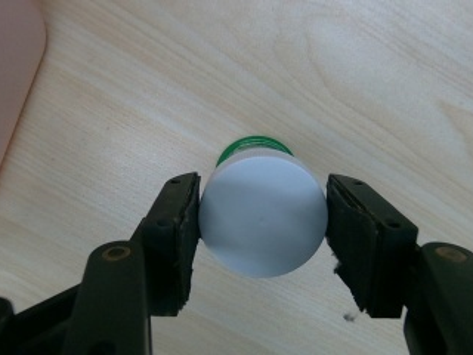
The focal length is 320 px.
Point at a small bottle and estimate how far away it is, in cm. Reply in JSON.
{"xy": [262, 213], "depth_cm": 8.8}
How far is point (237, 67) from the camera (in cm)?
14.1
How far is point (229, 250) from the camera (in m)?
0.090
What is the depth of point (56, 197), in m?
0.158
